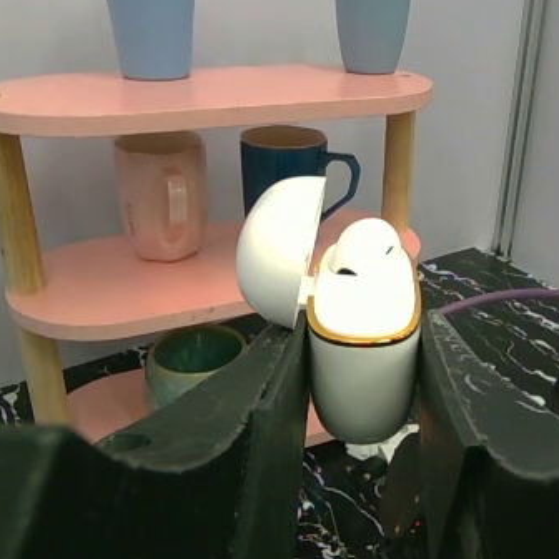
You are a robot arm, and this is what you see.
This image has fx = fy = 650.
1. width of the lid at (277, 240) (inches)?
About 0.6 in across.
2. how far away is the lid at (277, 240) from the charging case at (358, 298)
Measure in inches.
I'd say 0.8 in.
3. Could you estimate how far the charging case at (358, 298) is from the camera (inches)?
Maybe 4.9 in.
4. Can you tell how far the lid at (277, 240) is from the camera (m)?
About 0.120 m.
